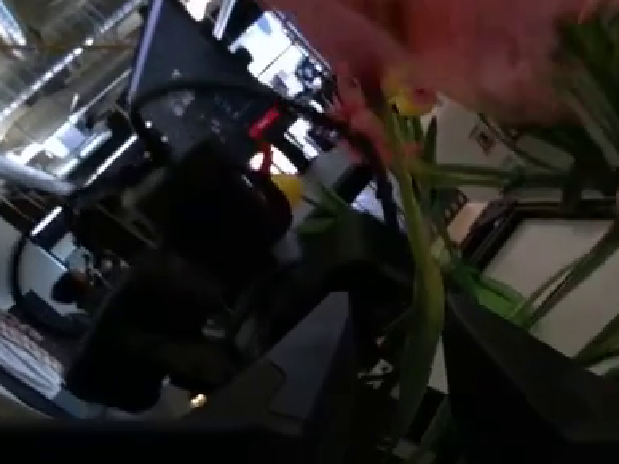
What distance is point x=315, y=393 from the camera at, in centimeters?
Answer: That's 6.4 cm.
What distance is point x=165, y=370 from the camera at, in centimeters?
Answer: That's 21.7 cm.
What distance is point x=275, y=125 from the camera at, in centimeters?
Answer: That's 110.4 cm.
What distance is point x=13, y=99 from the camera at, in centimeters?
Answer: That's 434.0 cm.
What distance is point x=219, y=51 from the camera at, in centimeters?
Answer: That's 101.8 cm.
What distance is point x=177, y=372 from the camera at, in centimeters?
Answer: That's 21.5 cm.
